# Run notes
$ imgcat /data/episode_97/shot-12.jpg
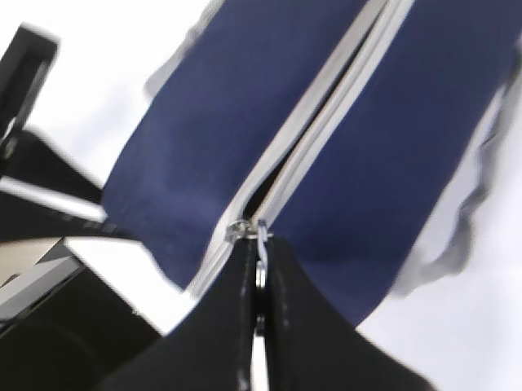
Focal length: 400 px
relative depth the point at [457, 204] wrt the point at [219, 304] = 29.1 cm
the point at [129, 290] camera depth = 37.7 cm
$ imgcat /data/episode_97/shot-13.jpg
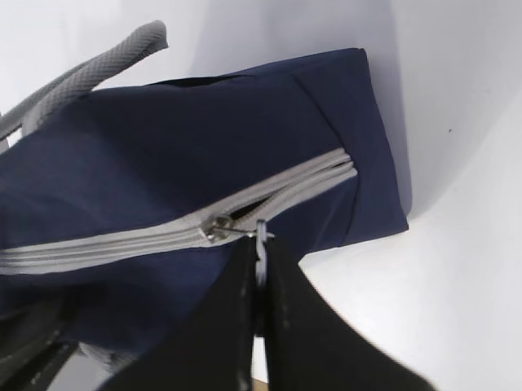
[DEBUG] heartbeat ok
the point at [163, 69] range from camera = 42.6 cm
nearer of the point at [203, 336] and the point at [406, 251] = The point at [203, 336]
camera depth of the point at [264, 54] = 34.6 cm
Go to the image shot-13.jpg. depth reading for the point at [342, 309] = 35.9 cm
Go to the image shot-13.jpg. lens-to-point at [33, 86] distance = 62.2 cm
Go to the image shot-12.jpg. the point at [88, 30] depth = 39.3 cm
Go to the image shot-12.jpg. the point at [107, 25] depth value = 39.2 cm
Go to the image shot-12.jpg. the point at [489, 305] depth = 37.9 cm
